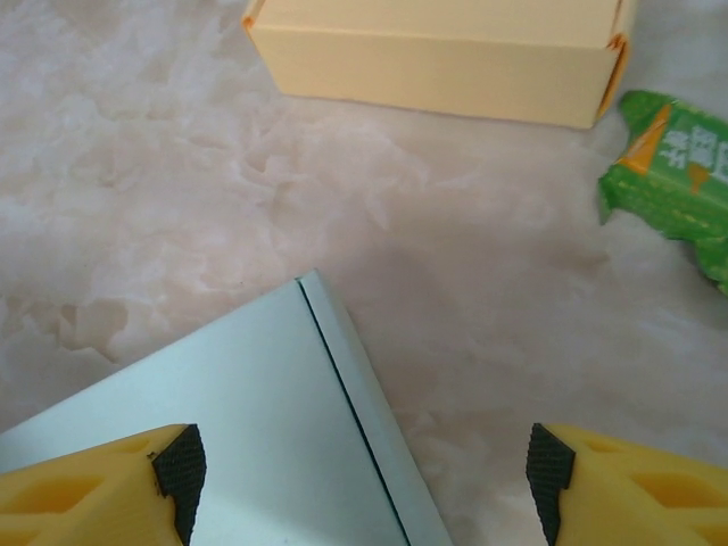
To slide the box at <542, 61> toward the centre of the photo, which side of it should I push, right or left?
Right

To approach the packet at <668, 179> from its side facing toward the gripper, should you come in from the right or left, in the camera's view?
Left

